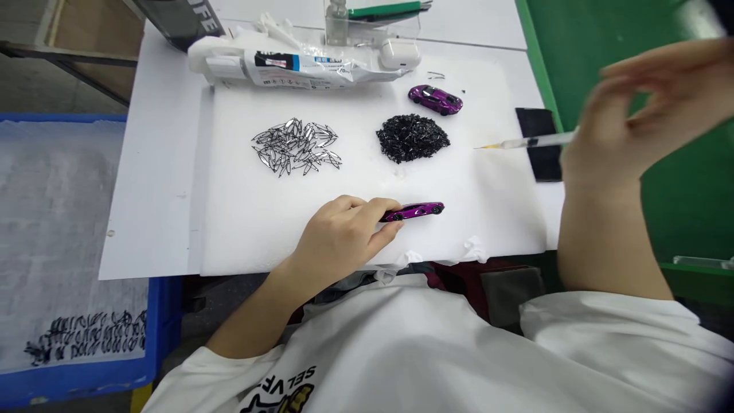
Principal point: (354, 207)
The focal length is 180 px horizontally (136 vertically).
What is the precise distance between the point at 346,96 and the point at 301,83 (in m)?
0.057

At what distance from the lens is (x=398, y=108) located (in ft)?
0.807

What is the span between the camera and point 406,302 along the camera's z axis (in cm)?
26.0

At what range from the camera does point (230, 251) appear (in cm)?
18.8

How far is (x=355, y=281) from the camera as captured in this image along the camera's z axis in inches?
12.18

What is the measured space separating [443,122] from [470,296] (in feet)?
2.911

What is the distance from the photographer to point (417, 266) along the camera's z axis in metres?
0.357

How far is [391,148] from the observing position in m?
0.225

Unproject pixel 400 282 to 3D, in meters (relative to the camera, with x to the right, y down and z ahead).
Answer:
(0.080, 0.173, 0.313)

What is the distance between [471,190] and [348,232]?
184 millimetres

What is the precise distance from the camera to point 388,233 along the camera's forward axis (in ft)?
0.557

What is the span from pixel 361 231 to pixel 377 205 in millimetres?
32

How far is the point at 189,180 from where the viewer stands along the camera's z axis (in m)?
0.215

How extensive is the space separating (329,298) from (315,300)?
0.023m

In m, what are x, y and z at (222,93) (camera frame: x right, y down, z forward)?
(-0.157, -0.180, 0.216)

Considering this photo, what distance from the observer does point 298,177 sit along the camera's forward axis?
20.8 cm

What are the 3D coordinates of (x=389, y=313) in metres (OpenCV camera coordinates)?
(0.043, 0.174, 0.225)
